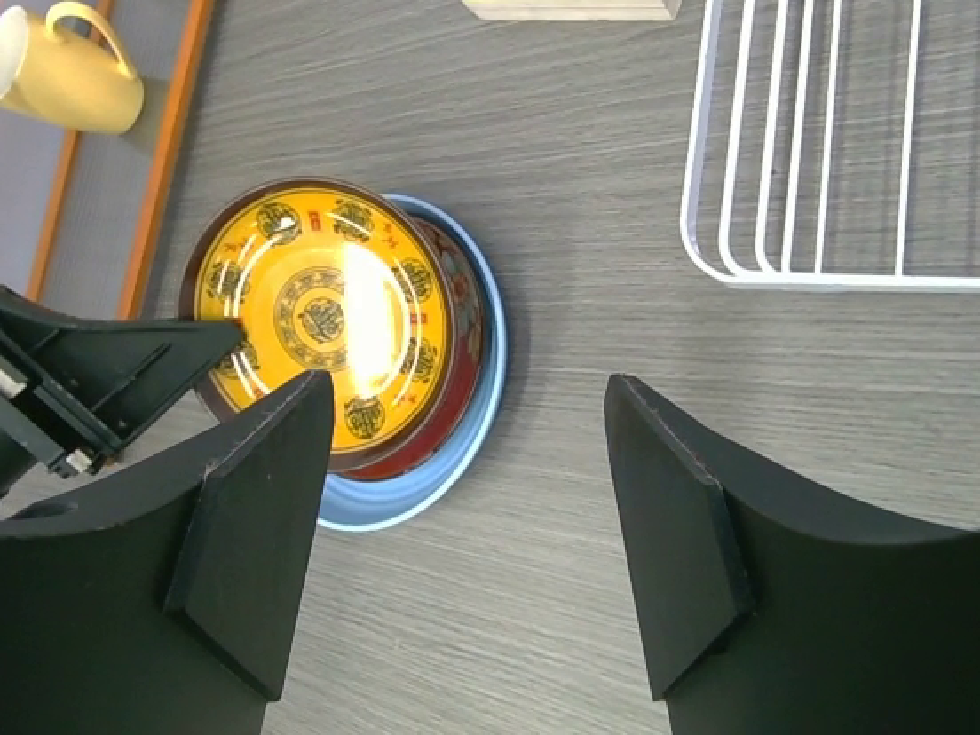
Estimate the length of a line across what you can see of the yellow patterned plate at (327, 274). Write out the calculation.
Actual size ≈ 14.7 cm
Edge pixels: (192, 256), (446, 375)
Size in the image = √((446 - 192)² + (375 - 256)²) = 280 px
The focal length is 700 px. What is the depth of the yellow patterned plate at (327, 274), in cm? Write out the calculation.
Depth = focal length × actual size / size in the image = 700 × 14.7 / 280 = 36.8 cm
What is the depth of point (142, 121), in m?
0.614
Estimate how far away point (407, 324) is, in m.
0.343
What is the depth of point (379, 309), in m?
0.348
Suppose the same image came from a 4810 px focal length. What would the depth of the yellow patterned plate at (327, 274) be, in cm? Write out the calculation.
Depth = focal length × actual size / size in the image = 4810 × 14.7 / 280 = 252.5 cm
